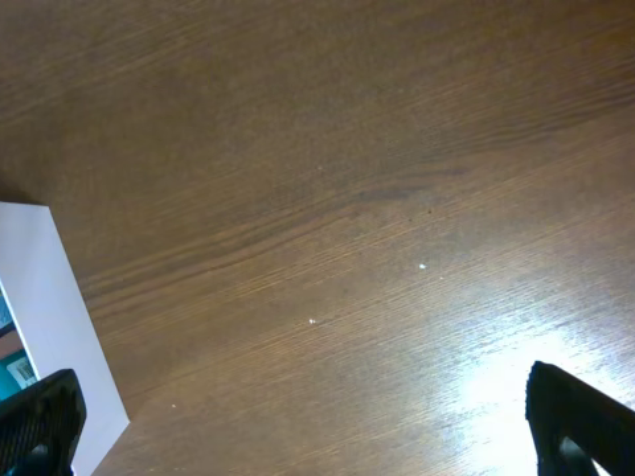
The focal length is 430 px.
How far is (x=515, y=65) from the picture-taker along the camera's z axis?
36.7cm

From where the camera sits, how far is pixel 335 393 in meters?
0.36

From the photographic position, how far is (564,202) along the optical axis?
374 millimetres

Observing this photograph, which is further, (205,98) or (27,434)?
(205,98)

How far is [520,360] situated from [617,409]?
1.090 feet

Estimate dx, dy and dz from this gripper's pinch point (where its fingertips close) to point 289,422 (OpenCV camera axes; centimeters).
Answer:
(-1.7, 11.9, 26.2)

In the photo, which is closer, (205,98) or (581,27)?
(205,98)

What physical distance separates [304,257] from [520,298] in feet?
0.61

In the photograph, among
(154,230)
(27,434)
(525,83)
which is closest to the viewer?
(27,434)

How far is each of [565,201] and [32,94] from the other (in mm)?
449

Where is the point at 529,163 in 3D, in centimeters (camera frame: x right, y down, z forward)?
(17.7, -6.3, 37.1)

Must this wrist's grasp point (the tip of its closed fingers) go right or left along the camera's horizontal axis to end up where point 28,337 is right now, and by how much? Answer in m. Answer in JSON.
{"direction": "left", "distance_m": 0.171}

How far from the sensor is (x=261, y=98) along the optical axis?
1.138 feet

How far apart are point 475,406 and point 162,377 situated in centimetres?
26.4

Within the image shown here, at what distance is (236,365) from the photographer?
1.149ft

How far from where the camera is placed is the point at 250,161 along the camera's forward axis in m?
0.35

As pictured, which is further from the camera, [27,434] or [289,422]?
[289,422]

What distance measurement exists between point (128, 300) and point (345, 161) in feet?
0.69

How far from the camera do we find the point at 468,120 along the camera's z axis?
14.35 inches

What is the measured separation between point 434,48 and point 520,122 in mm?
95

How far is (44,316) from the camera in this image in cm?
27.4

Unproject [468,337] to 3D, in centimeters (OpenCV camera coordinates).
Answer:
(12.6, 8.4, 36.9)

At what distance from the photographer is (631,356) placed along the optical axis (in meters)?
0.38

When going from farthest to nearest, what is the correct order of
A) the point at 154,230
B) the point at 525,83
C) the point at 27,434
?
the point at 525,83 → the point at 154,230 → the point at 27,434

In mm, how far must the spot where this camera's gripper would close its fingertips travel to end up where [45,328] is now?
248

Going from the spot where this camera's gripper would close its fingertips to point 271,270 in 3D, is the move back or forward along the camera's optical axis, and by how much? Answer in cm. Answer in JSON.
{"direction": "forward", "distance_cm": 25.6}

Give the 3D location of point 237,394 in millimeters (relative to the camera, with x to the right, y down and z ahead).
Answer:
(-67, 130, 351)
